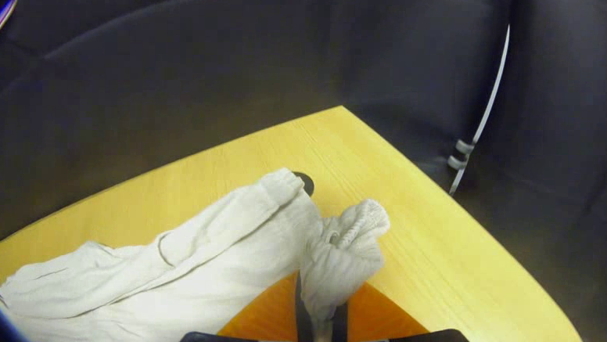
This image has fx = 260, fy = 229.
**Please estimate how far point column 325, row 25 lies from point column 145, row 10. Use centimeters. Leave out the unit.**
20.2

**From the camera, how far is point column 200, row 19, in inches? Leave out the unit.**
7.6

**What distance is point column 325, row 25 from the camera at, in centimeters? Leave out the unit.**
24.7

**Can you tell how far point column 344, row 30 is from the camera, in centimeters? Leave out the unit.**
26.0

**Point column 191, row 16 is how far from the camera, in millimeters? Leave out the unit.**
186

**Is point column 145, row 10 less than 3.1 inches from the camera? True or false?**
False

